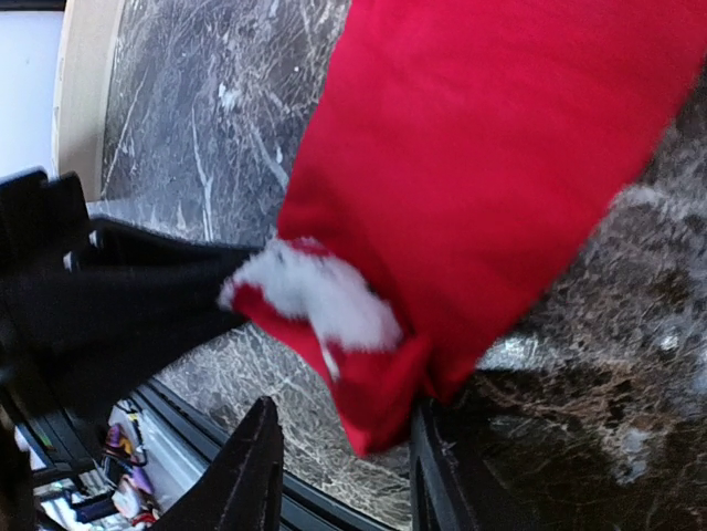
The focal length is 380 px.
How much distance separates the camera from the surface at (530, 291)? In cm, please. Somewhere near 7.1 cm.
Which has the larger depth value, the surface at (86, 18) or the surface at (173, 158)? The surface at (86, 18) is further away.
From where this photo was taken, how far away is the surface at (66, 131)? In cm, please. 30.5 cm.
Could you figure out which of the surface at (241, 278) and the surface at (76, 131) is farther away? Looks like the surface at (76, 131).
For this image, determine the depth of the surface at (162, 112). In cm, please. I'd estimate 20.1 cm.
